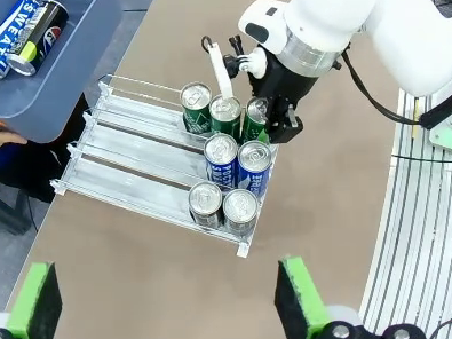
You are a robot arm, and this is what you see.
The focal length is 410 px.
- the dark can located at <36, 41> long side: 121 millimetres
